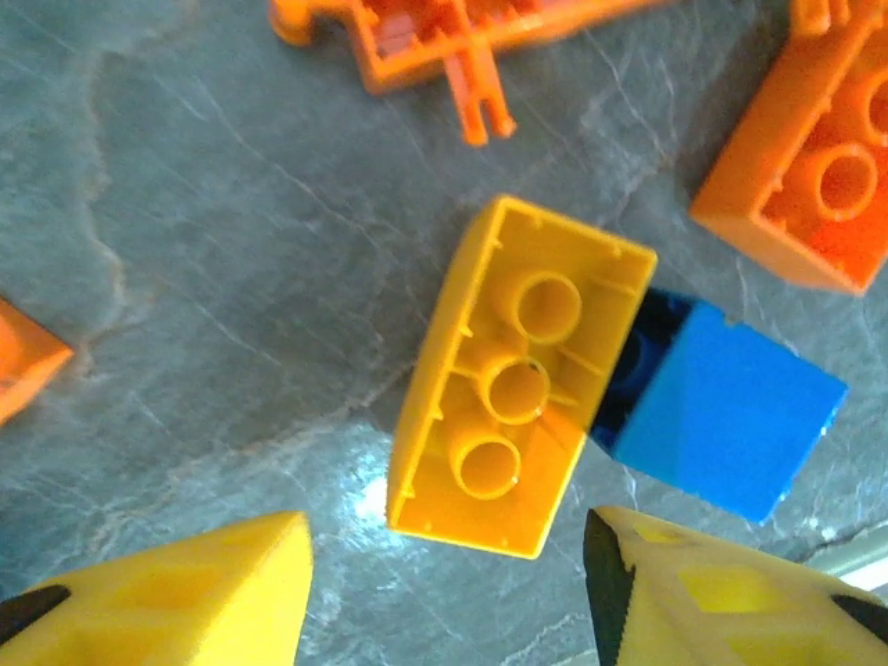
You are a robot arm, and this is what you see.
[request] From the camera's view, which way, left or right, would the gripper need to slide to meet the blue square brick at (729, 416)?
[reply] right
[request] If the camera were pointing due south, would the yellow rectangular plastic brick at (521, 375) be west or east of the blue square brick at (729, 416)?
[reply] east
